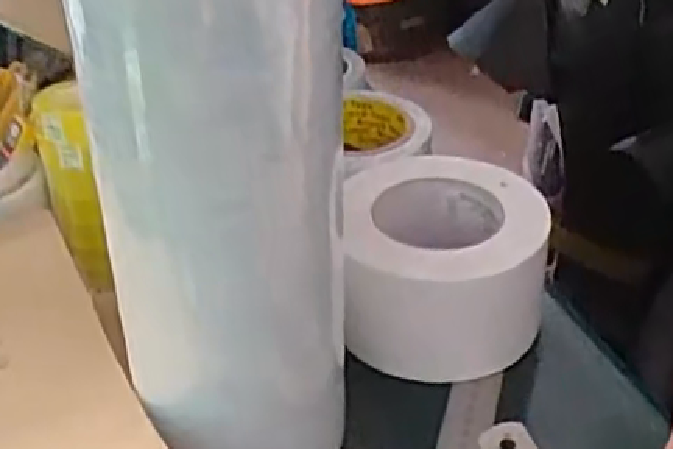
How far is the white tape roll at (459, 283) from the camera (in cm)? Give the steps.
Edges: (442, 155), (442, 384)
Physical size: about 14.5 cm
Apparent size = 384 - 155 = 229 px
Focal length: about 920 px
Depth = focal length * physical size / apparent size = 920 * 14.5 / 229 = 58.3 cm
